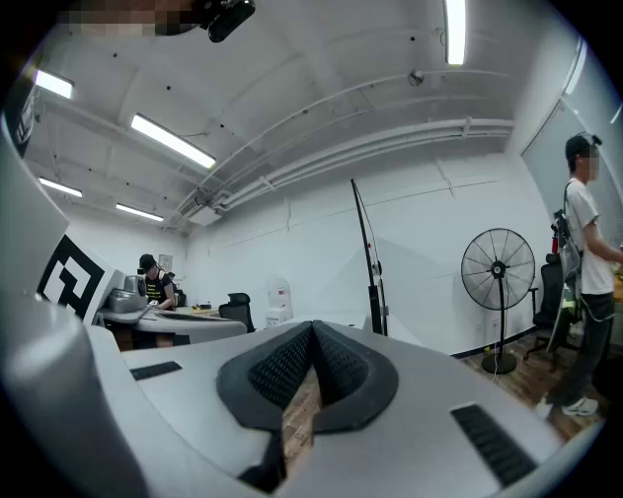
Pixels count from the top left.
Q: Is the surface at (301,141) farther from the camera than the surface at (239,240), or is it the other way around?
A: It's the surface at (239,240).
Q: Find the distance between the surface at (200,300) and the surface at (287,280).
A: It comes to 3.02 m.
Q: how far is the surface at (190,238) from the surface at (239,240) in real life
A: 2.96 m
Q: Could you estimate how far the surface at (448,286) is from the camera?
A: 1.39 m.
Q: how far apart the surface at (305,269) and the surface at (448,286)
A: Estimated: 1.94 m.
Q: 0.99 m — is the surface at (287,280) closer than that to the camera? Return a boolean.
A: false
